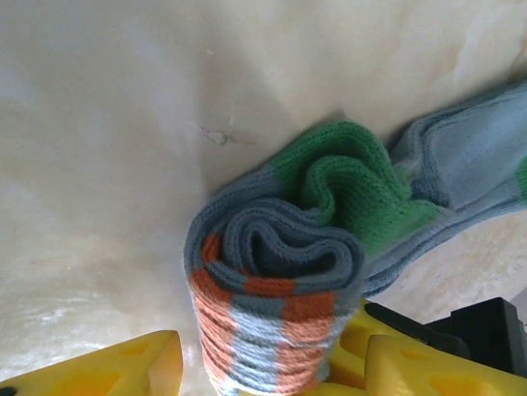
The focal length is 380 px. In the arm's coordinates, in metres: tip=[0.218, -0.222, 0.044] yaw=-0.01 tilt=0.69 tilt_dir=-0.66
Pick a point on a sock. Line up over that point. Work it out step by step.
Sock: at (502, 152)
Spot straight below the gripper: (215, 263)
Offset right in the image ≈ 0.112 m
Offset up in the image ≈ 0.002 m
Image right, in the arm's axes = (cos(yaw), sin(yaw)) = (cos(-0.01), sin(-0.01)) = (1.000, -0.010)
Image up, in the arm's axes = (-sin(yaw), cos(yaw)) = (0.010, 1.000)
Move = offset right × image right + offset up × image up = 0.112 × (1.000, -0.010) + 0.002 × (0.010, 1.000) = (0.112, 0.001) m
Target = tip + move = (0.218, -0.222) + (0.112, 0.001) = (0.330, -0.221) m
Distance to move = √(0.112² + 0.001²) = 0.112 m
Lined up to begin with (within 0.02 m)? 0.112 ≥ 0.02, so no
